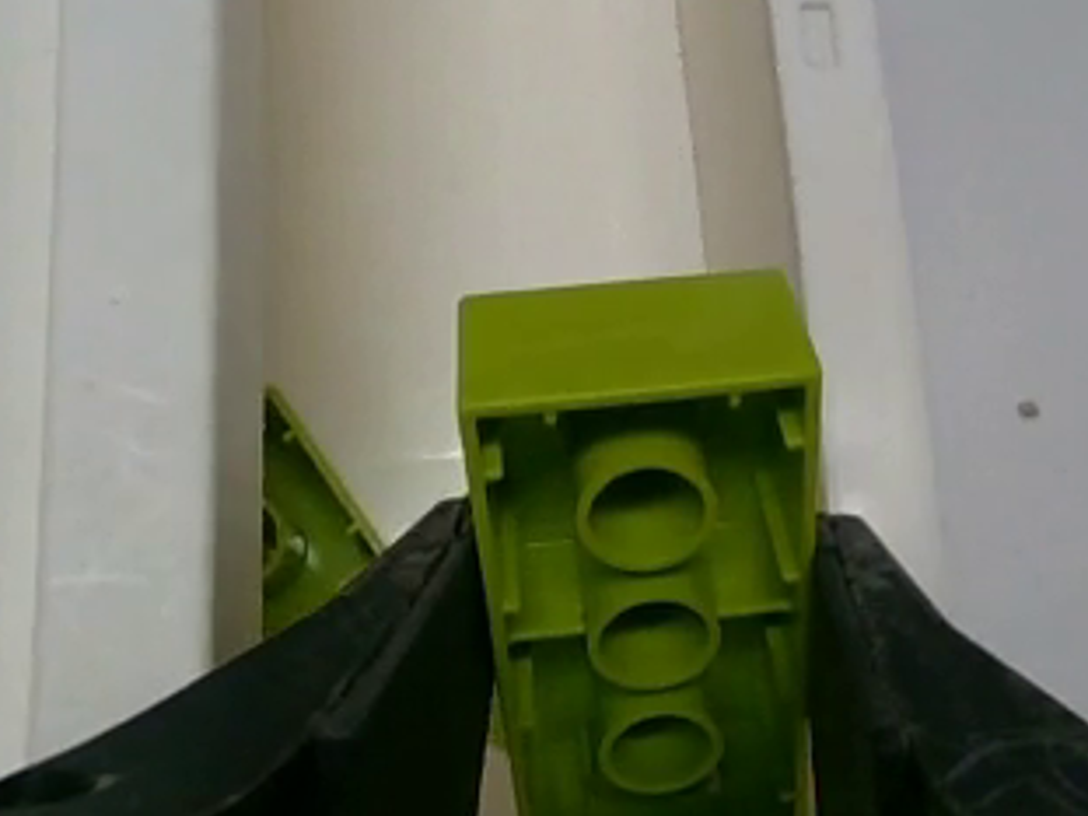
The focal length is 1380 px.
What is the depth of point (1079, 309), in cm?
40.7
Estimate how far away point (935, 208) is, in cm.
41.0
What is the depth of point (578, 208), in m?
0.23
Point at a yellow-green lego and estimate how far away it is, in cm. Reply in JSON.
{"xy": [634, 411], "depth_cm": 12.7}
